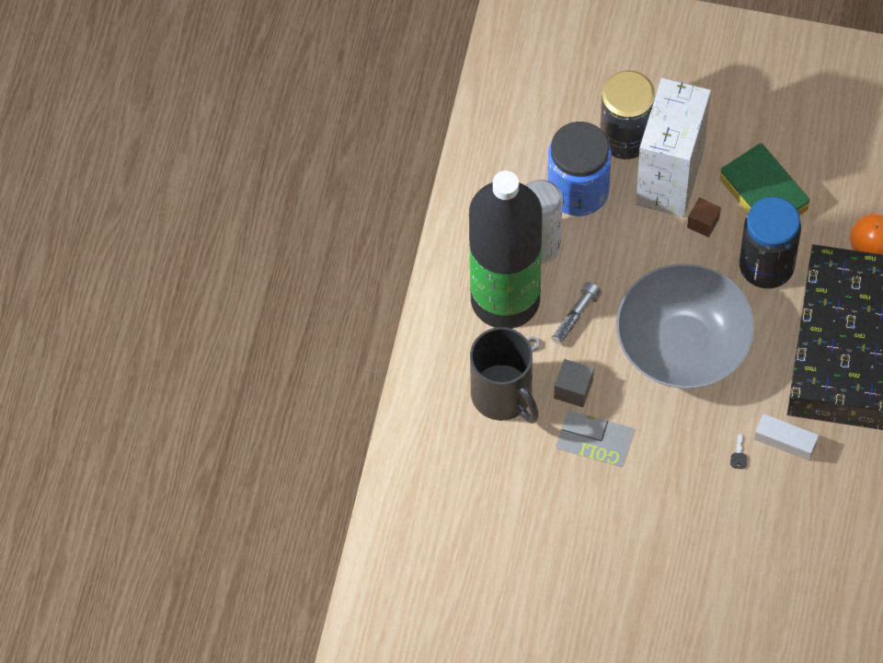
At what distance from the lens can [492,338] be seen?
14.142ft

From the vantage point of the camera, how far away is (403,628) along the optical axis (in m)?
4.245

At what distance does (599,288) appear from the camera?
14.463ft

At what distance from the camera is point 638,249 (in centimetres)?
445.6

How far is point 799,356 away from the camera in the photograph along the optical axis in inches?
170.30

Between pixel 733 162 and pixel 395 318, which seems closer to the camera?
pixel 733 162

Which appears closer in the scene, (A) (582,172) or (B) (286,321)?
(A) (582,172)

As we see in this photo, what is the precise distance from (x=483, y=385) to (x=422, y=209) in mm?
1129

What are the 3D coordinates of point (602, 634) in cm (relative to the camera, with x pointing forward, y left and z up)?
(423.7, -19.2, -36.3)

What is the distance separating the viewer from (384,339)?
5.286 meters

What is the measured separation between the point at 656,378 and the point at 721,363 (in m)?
0.087

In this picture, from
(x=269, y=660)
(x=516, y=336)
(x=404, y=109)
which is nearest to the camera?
(x=516, y=336)

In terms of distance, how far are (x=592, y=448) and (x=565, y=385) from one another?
85 mm

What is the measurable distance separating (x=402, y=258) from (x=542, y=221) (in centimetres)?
112.9

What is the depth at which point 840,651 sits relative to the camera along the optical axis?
422.4 cm

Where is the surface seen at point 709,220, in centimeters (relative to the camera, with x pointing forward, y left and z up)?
(443.6, -33.6, 13.9)

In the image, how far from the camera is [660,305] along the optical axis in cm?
441.0
